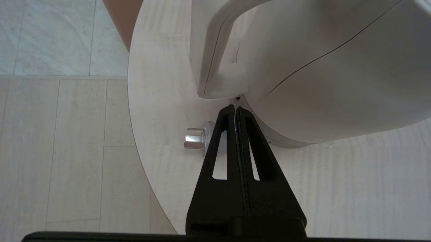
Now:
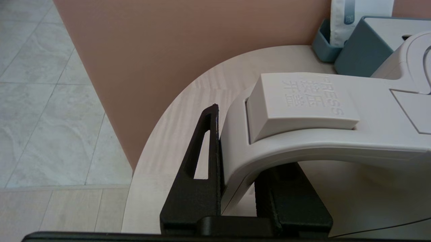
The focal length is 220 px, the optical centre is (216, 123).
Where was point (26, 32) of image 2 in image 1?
out of view
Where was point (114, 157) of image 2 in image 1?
[114, 49]
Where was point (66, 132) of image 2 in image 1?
[59, 21]
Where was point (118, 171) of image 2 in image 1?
[119, 64]
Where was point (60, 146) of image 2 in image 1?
[56, 36]
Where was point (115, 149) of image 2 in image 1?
[113, 41]
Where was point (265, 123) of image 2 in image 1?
moved
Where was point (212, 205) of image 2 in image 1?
on the gripper
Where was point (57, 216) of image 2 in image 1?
[69, 102]
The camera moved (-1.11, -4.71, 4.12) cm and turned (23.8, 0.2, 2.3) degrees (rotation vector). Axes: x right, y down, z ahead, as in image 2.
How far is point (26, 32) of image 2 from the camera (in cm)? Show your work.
In image 1: out of view, so can't triangulate
Estimated depth ≈ 150.2 cm
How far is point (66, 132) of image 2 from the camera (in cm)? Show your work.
In image 1: (59, 21)
Lens distortion: small
Without the rotation = (59, 21) rotated by (-23.8, -0.2, -2.3) degrees = (70, 124)
Disparity in y = 124 - 132 = -8 px, too small to triangulate
Estimated depth ≈ 109.0 cm
